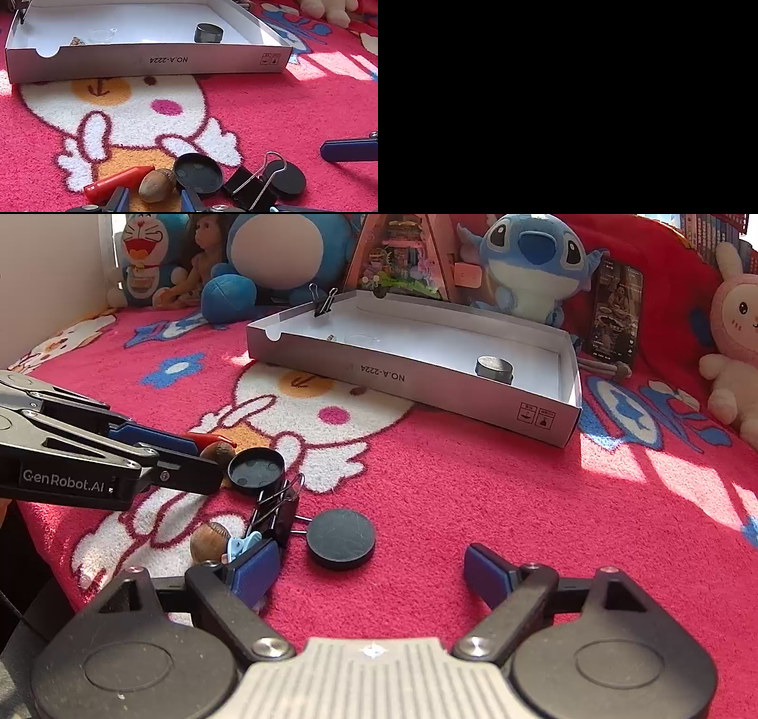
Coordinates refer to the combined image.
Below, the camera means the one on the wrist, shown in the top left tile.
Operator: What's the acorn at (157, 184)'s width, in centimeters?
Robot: Around 1.8 cm across.
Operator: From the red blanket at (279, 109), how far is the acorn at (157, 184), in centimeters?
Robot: It's about 16.4 cm.
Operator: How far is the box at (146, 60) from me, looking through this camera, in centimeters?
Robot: Roughly 27.1 cm from the viewpoint.
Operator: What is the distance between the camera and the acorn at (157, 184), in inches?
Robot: Around 6.7 in.
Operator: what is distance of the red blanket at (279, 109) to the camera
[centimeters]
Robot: Somewhere near 27.3 cm.
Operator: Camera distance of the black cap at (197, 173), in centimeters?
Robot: It's about 19.1 cm away.
